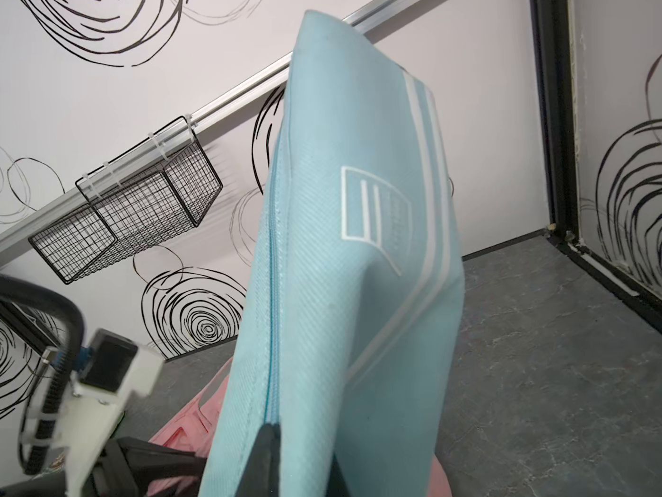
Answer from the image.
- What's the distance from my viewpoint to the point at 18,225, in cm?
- 57.7 cm
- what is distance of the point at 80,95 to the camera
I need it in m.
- 0.504 m
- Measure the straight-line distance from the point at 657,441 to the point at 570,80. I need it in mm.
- 426 mm
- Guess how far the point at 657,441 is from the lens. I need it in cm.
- 33.1 cm
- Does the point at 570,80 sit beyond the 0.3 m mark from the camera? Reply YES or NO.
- YES
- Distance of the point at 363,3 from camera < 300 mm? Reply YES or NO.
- NO
